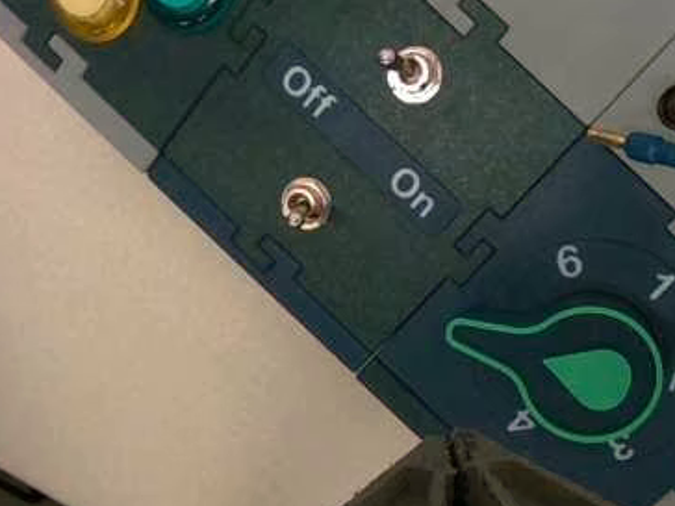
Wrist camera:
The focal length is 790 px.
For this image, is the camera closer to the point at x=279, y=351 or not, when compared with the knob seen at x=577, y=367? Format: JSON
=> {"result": false}
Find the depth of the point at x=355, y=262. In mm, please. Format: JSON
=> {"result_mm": 267}
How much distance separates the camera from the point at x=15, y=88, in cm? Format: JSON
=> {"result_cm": 39.5}
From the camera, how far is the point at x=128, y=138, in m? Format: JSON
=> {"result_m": 0.286}
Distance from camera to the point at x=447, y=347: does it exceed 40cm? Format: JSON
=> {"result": false}
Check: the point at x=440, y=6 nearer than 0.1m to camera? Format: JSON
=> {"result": false}
